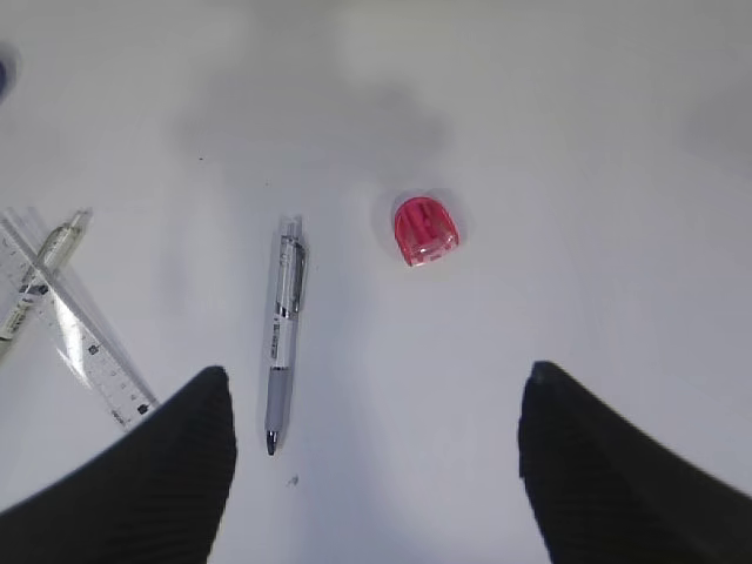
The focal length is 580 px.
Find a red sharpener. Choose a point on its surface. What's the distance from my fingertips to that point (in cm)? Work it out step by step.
Where the fingertips would meet: at (373, 380), depth ~ 12.1 cm
Red sharpener: at (427, 235), depth ~ 35.8 cm
Ahead = object depth - fingertip depth = 35.8 - 12.1 = 23.7 cm
Right of the fingertips ~ 3.1 cm
Down from the fingertips ~ -4.0 cm
Total distance = sqrt(ahead**2 + right**2 + down**2) = sqrt(23.7**2 + 3.1**2 + (-4.0)**2) = 24.2 cm
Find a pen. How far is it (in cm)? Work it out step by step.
Position in the image: (290, 247)
Edges: (272, 454), (295, 220)
Span in pixels = sqrt((295 - 272)**2 + (454 - 220)**2) = 235 px
Physical span ~ 15.0 cm
Distance = focal length * physical span / span in pixels = 580 * 15.0 / 235 = 37.0 cm
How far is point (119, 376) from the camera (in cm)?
37.9
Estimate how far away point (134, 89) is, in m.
0.386
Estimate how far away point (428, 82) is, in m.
0.374
